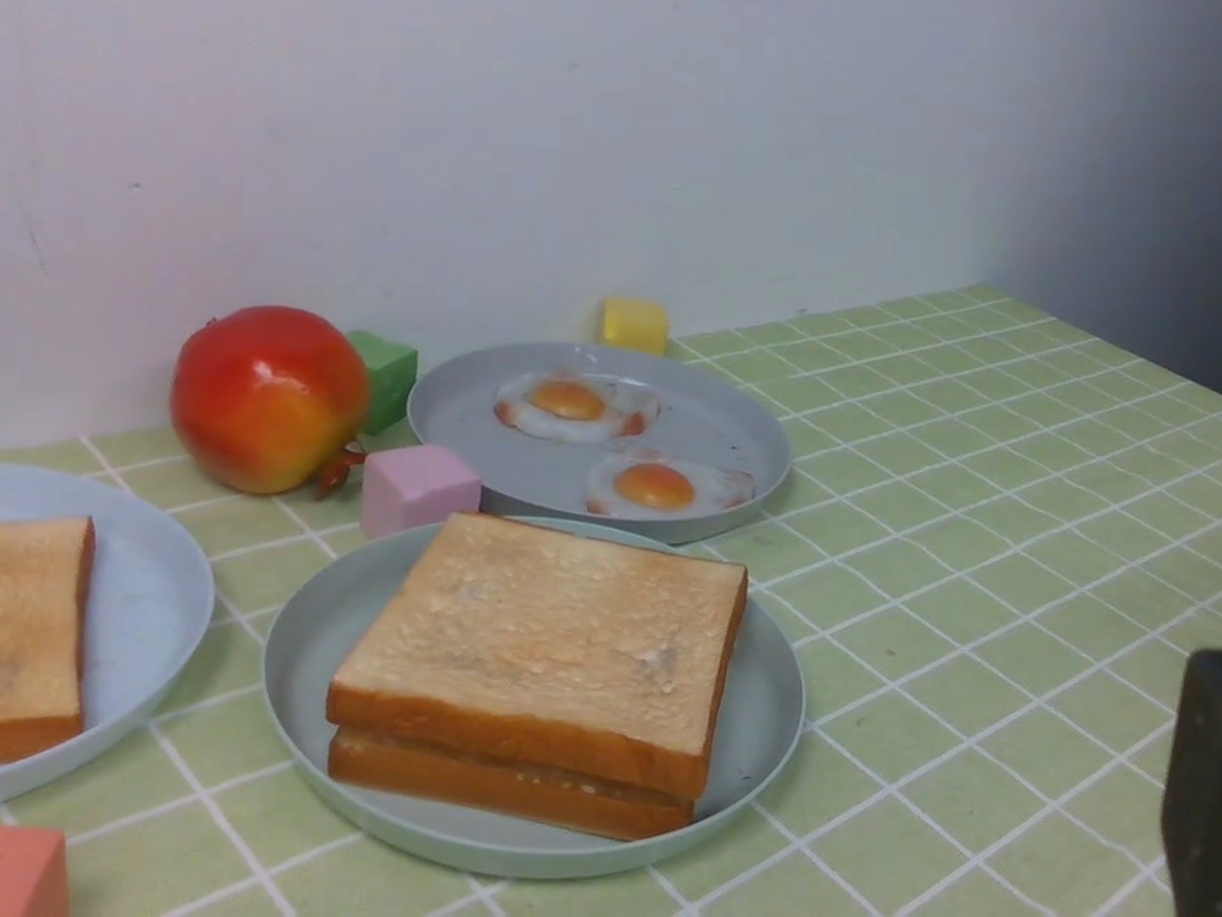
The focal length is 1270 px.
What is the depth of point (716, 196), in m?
0.765
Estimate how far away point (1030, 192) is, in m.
1.008
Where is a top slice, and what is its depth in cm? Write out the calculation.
Pixel: (541, 658)
Edge pixels: (381, 613), (722, 683)
Apparent size = sqrt((722 - 381)^2 + (683 - 613)^2) = 348 px
Physical size: about 11.3 cm
Depth = focal length * physical size / apparent size = 1270 * 11.3 / 348 = 41.2 cm
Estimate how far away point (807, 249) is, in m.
0.848
